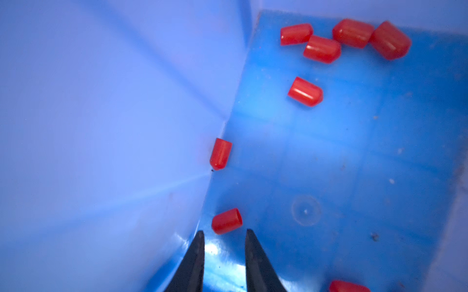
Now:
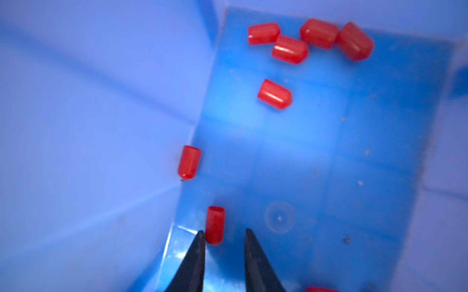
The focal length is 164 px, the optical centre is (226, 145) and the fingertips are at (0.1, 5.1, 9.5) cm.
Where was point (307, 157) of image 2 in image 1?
[335, 153]
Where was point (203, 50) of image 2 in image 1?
[238, 50]
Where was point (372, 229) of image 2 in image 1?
[402, 228]
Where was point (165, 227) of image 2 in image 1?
[197, 212]
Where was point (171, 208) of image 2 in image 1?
[202, 195]
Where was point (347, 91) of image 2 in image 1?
[380, 89]
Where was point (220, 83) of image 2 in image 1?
[251, 81]
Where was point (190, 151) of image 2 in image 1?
[222, 143]
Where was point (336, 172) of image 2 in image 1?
[364, 169]
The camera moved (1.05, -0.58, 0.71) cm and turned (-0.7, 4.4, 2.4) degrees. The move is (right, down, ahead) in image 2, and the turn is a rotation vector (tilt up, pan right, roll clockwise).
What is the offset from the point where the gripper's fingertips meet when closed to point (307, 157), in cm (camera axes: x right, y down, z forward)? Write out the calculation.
Same point in image 1: (335, 153)
Lens distortion: small
With the camera's turn undone = (335, 153) rotated by (0.7, -4.4, -2.4) degrees = (318, 147)
Disparity in x = 318 - 307 = 11 px
Pixels from centre = 318 - 226 = 92 px
Depth = (focal length × move right - pixels from centre × move ahead) / disparity = (164 × 1.05 - 92 × 0.71) / 11 = (172.2 - 65.32) / 11 = 106.88 / 11 = 9.7 cm
Right of the camera = (x - centre x) × depth / focal length = (307 - 226) × 9.7 / 164 = 4.8 cm
Down from the camera = (y - centre y) × depth / focal length = (157 - 145) × 9.7 / 164 = 0.7 cm
From the fingertips = (right, down, depth) - fingertips = (4.8, 0.7, 9.7) - (0.1, 5.1, 9.5) = (4.7, -4.4, 0.2) cm
Between the fingers? no
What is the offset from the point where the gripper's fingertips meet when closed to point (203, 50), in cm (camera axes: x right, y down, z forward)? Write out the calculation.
Same point in image 1: (238, 50)
Lens distortion: small
With the camera's turn undone = (238, 50) rotated by (0.7, -4.4, -2.4) degrees = (221, 47)
Disparity in x = 221 - 203 = 18 px
Pixels from centre = 221 - 226 = -5 px
Depth = (focal length × move right - pixels from centre × move ahead) / disparity = (164 × 1.05 - (-5) × 0.71) / 18 = (172.2 - (-3.55)) / 18 = 175.75 / 18 = 9.8 cm
Right of the camera ≈ -1.4 cm
Down from the camera ≈ -5.3 cm
From the fingertips = (right, down, depth) - fingertips = (-1.4, -5.3, 9.8) - (0.1, 5.1, 9.5) = (-1.5, -10.4, 0.3) cm
Between the fingers? no
